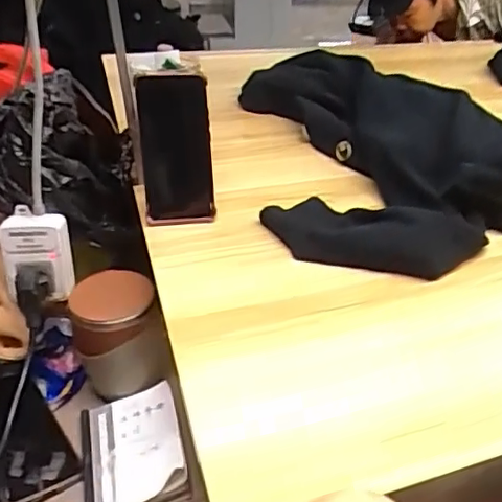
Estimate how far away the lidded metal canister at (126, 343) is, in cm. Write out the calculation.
Opposite edges: (103, 270), (133, 394)
Physical size ≈ 14.2 cm
Size in the image = √((133 - 103)² + (394 - 270)²) = 128 px
Focal length ≈ 580 px
Distance from the camera = focal length × physical size / size in the image = 580 × 14.2 / 128 = 64.3 cm
